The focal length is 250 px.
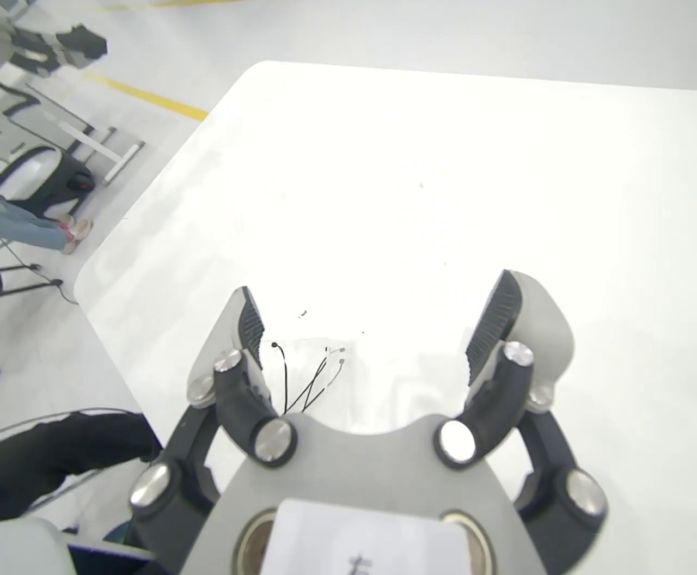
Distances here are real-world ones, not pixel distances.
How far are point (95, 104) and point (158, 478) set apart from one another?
15.178ft

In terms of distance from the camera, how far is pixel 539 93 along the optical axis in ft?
0.959

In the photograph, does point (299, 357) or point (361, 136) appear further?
point (361, 136)

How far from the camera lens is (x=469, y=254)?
0.250 metres

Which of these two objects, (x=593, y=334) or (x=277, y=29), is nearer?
(x=593, y=334)

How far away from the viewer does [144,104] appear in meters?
2.401

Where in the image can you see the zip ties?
(309, 386)

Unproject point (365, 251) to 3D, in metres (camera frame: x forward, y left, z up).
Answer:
(0.290, 0.005, 0.020)

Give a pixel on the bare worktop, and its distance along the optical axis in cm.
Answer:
(382, 162), 33.3 cm

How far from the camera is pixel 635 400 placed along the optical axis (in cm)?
17.7

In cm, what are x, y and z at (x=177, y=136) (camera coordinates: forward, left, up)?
(198.6, 157.3, 108.4)

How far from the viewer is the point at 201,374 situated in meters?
0.081

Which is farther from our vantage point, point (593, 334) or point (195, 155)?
point (195, 155)

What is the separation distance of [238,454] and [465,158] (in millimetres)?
412

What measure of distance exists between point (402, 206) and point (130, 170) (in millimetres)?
2759

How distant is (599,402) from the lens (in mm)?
183

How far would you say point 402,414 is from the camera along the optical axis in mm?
218

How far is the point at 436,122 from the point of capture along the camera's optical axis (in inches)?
12.94

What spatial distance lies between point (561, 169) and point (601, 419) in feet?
0.746
